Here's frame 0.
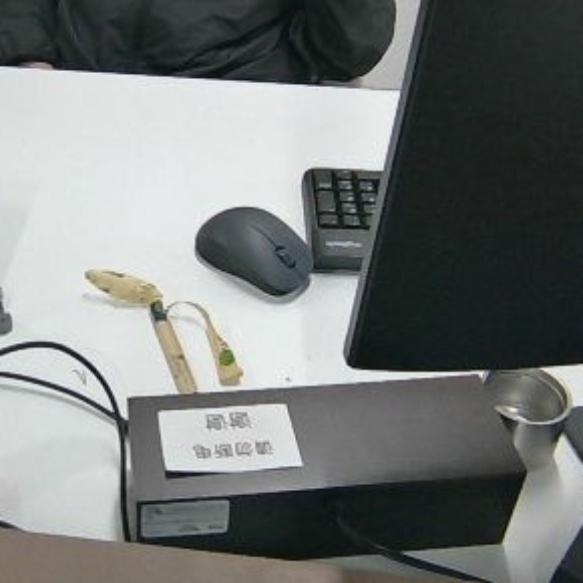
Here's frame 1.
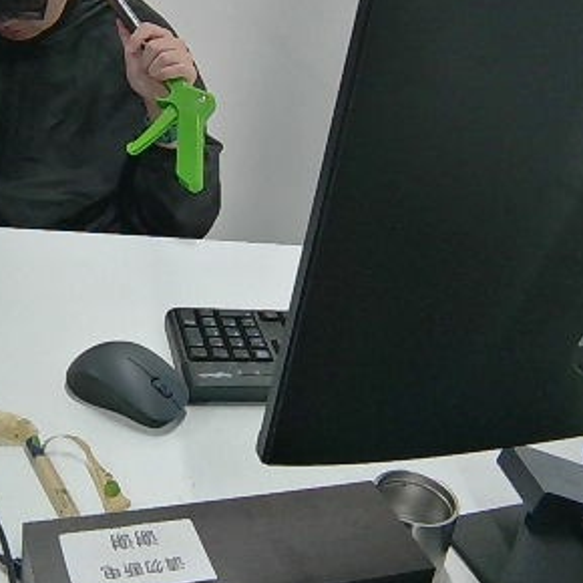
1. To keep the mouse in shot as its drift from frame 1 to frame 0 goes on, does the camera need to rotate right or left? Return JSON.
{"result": "right"}
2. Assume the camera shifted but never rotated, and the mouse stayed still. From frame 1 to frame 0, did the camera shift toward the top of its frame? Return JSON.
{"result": "no"}
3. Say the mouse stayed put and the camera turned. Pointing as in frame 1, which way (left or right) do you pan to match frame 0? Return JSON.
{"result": "left"}
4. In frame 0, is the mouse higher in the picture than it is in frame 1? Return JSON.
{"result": "yes"}
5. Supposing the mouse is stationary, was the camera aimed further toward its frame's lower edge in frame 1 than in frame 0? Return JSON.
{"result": "no"}
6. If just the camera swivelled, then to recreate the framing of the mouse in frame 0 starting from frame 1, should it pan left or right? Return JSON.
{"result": "left"}
